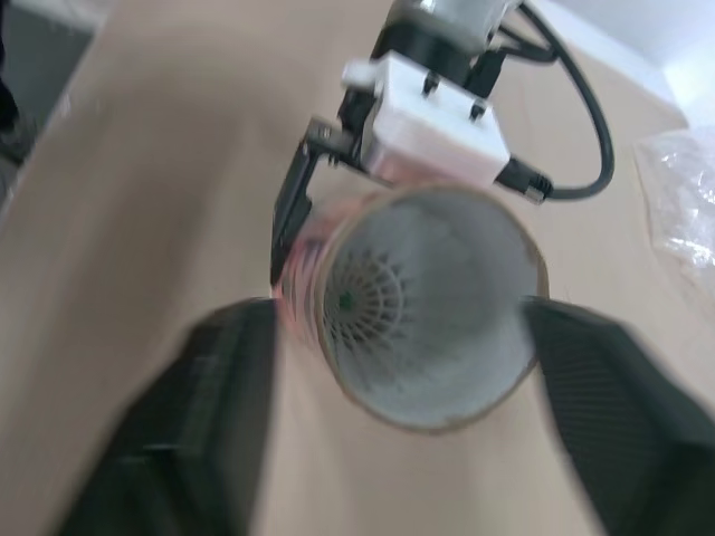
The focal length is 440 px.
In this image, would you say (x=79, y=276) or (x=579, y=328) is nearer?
(x=579, y=328)

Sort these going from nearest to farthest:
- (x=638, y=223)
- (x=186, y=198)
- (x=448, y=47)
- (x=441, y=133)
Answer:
(x=441, y=133), (x=448, y=47), (x=186, y=198), (x=638, y=223)

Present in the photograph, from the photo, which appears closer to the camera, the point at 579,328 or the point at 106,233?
the point at 579,328

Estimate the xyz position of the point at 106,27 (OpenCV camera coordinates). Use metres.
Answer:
(-0.168, -0.162, 0.288)

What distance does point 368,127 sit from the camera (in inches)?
5.74

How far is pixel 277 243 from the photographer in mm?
204

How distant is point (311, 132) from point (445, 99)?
6.5 cm

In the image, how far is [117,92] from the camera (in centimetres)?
26.9

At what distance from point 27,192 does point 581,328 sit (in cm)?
25.7

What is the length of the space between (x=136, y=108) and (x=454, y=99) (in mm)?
211

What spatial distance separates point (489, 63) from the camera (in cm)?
20.8

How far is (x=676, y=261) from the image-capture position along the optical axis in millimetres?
475

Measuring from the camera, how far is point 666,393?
2.49 inches

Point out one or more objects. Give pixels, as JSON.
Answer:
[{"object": "white shuttlecock", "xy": [364, 299]}, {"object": "tube", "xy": [430, 325]}]

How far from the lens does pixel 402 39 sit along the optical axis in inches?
7.33

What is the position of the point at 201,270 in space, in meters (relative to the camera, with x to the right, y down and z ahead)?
(-0.086, 0.000, 0.241)

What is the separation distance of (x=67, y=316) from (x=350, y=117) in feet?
0.526

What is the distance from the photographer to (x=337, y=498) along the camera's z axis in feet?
0.722
